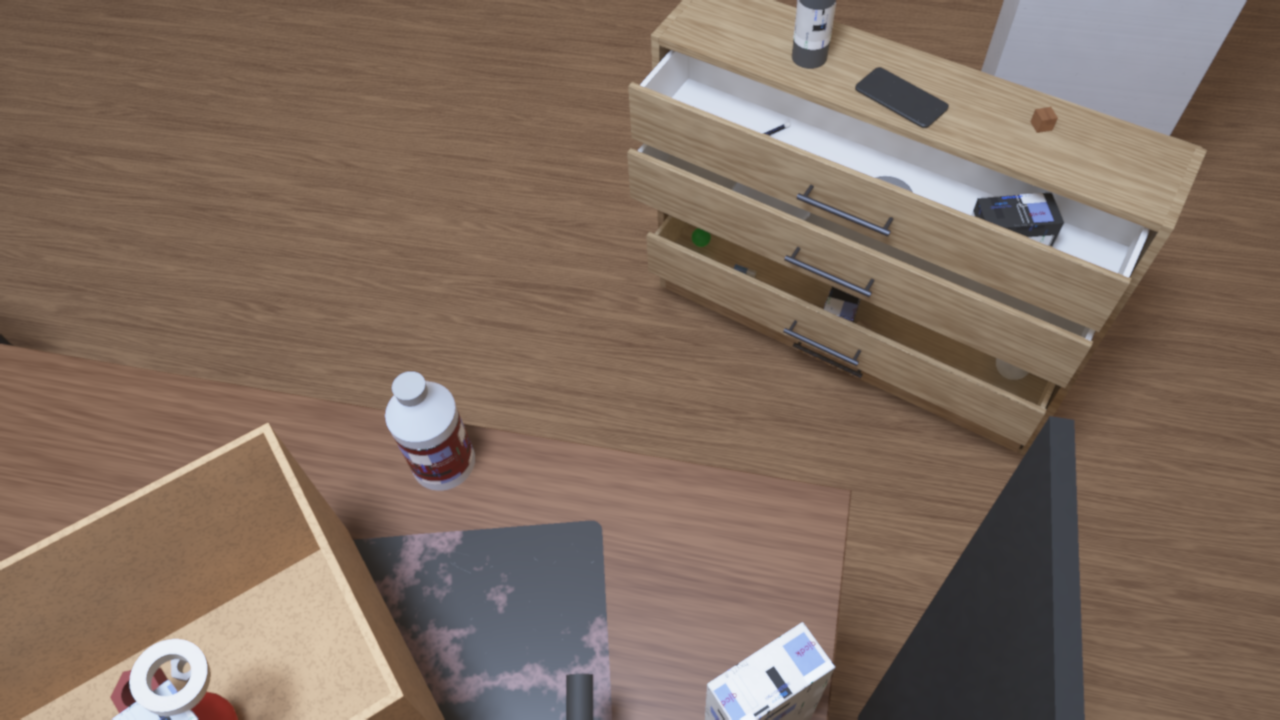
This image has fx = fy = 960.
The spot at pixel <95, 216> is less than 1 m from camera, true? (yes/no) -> no
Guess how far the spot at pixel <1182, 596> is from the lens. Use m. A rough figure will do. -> The spot at pixel <1182, 596> sits about 1.8 m away.
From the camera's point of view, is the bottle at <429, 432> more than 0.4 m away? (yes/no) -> yes
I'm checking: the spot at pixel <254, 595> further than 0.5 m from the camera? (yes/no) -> yes
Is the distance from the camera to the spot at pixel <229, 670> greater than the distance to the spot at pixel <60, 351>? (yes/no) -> no
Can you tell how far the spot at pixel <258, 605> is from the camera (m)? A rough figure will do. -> 0.9 m or so.
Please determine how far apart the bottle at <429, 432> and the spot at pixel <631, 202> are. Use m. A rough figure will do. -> Roughly 1.6 m in a straight line.
